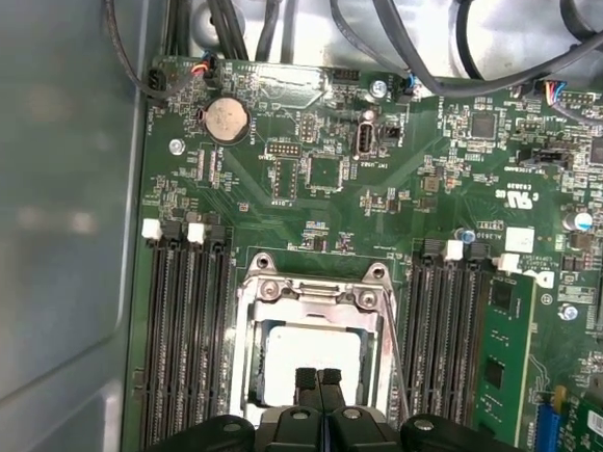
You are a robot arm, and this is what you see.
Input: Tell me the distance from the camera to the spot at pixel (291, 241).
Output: 7.8 inches from the camera.
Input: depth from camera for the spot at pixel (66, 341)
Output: It's 5.9 inches away.
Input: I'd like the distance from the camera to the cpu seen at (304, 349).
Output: Roughly 7.5 inches from the viewpoint.
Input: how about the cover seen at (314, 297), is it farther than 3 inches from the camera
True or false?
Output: true
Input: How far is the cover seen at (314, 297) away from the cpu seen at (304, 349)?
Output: About 1.0 inches.
